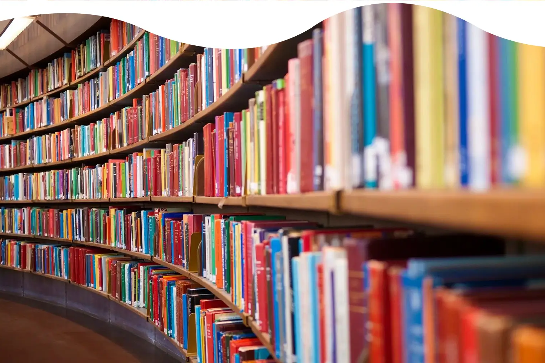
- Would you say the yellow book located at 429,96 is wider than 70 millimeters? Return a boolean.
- False
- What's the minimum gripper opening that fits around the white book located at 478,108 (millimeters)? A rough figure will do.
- 20 millimeters.
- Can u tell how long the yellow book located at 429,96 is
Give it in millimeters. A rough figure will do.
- 210 millimeters.
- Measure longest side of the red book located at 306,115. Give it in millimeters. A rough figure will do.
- 257 millimeters.
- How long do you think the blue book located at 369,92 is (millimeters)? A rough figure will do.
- 244 millimeters.
